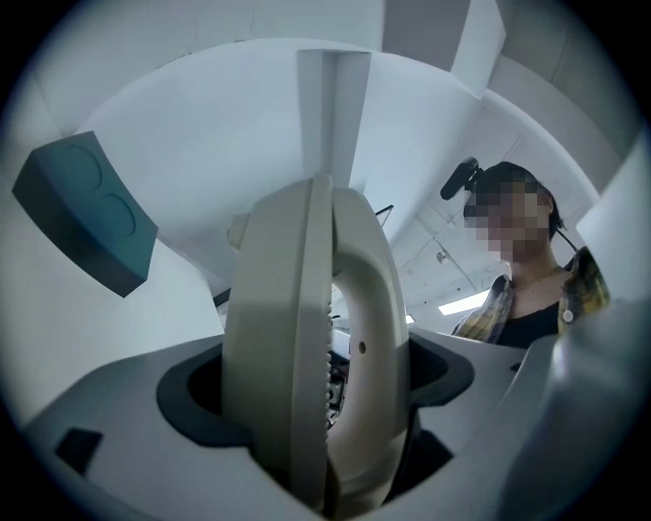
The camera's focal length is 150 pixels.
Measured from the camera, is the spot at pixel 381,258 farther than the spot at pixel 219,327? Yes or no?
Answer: no
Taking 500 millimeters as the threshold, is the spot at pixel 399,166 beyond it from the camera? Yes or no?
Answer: yes
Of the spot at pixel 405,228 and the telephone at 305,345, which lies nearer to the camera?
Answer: telephone at 305,345
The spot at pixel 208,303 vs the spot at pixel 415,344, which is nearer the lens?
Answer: spot at pixel 415,344
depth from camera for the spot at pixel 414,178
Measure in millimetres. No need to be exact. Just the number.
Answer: 1041
